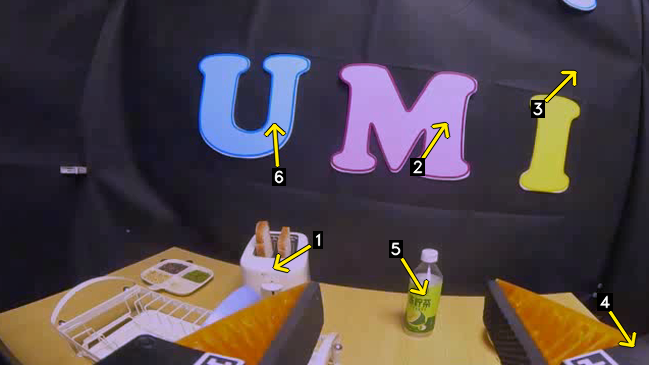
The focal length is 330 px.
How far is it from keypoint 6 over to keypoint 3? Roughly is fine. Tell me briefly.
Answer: Roughly 84 cm in a straight line.
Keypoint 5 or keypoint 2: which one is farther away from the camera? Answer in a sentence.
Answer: My answer is keypoint 2.
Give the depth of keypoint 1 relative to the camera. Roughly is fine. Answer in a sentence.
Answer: The depth is 57 cm.
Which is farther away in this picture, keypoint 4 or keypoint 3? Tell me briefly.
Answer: Looks like keypoint 3.
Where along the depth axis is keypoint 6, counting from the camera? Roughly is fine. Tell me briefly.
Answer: About 84 cm from the camera.
